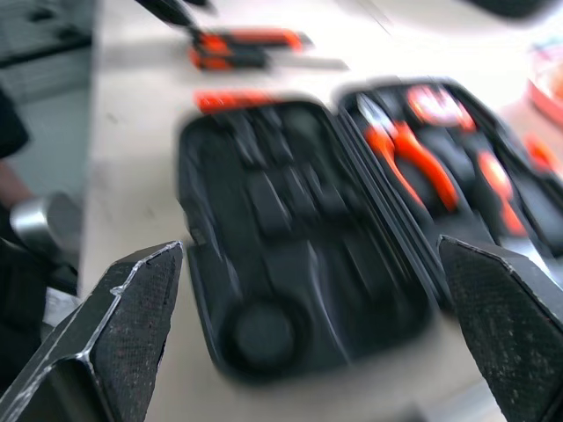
From the camera's point of view, is the spot at x=350, y=170 or the case at x=290, y=255 farther away? Format: JSON
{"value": "spot at x=350, y=170"}
Checking: how far is the spot at x=517, y=267 from my camera right now? (in inches) No need to be exact. Format: JSON
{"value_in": 3}
Give the depth of the spot at x=279, y=341 relative to the camera. (in inches) No need to be exact. Format: JSON
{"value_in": 8}
